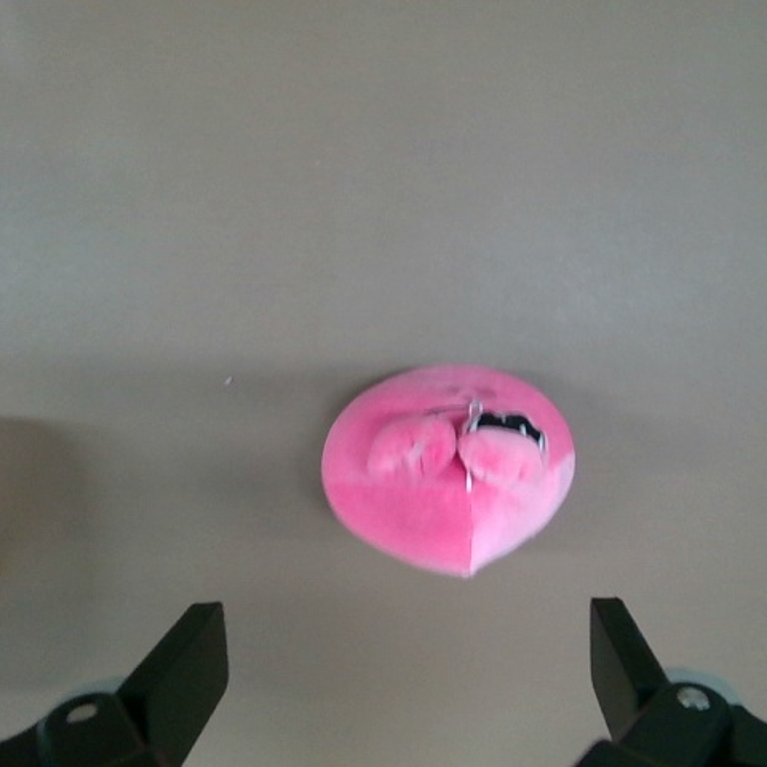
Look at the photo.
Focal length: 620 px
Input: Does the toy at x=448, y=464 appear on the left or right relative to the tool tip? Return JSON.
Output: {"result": "right"}
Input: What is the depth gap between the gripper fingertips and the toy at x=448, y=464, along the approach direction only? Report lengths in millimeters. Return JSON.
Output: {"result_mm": 224}
